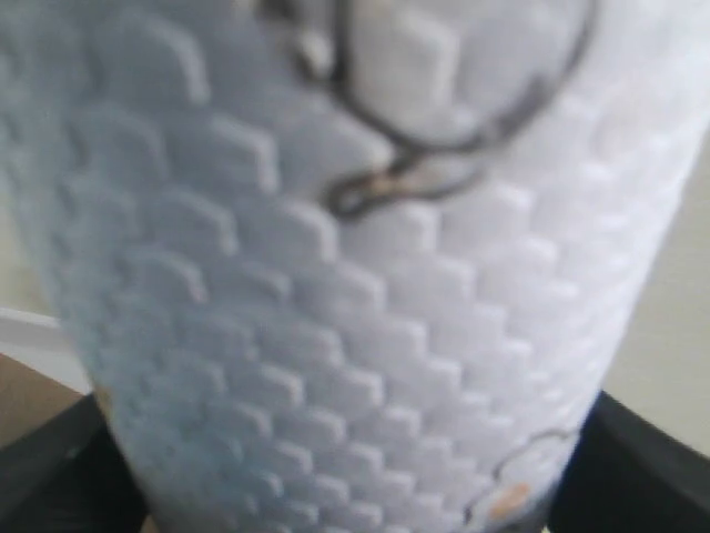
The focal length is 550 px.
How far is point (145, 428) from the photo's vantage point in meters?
0.061

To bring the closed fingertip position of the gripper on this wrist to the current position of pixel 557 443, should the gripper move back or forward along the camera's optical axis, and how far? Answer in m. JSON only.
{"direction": "back", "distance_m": 0.055}

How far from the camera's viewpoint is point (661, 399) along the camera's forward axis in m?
0.255

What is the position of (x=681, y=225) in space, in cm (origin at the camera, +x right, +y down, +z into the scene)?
(20.8, -1.2, 35.0)

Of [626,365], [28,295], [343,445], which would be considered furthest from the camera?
[28,295]

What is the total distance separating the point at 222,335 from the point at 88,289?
13mm

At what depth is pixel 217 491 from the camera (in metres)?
0.064

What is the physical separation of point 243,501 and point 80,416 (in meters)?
0.028

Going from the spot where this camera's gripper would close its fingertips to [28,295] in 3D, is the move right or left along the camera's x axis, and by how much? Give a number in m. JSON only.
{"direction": "left", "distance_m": 0.198}

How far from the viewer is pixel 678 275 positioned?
316 millimetres

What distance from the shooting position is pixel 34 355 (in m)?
0.298

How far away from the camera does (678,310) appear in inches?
11.66

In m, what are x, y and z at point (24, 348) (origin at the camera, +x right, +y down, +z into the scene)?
(-0.180, 0.057, 0.302)

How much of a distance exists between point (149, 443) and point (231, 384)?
0.75 inches

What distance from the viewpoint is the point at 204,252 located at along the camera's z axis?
1.71 inches

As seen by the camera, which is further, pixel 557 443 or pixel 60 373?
pixel 60 373

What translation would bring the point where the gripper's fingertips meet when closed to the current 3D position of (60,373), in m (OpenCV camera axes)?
(-0.153, 0.036, 0.170)

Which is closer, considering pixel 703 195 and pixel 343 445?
pixel 343 445

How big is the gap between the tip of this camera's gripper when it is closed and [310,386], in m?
0.073

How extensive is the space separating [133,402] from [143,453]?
0.010 m

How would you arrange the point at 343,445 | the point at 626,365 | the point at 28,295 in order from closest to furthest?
the point at 343,445 < the point at 626,365 < the point at 28,295

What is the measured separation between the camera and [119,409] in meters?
0.062

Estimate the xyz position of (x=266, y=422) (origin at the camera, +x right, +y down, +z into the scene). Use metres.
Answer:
(-0.008, 0.017, 0.054)

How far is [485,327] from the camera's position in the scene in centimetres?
4.7

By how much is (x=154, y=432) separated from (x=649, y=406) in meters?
0.254
